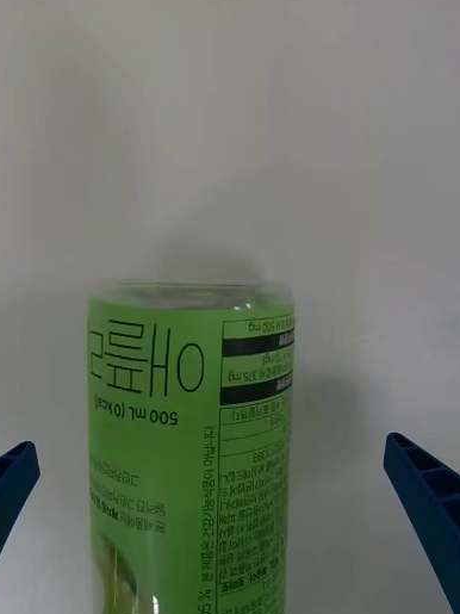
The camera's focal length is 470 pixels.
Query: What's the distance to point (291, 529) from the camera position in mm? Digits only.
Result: 173
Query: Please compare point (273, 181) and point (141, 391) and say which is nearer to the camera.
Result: point (141, 391)
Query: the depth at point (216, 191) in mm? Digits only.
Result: 176
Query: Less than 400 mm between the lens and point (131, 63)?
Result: Yep
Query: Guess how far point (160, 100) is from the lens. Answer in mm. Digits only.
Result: 178
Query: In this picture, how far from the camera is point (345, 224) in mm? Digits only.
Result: 172
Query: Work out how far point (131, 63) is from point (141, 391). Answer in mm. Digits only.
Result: 130
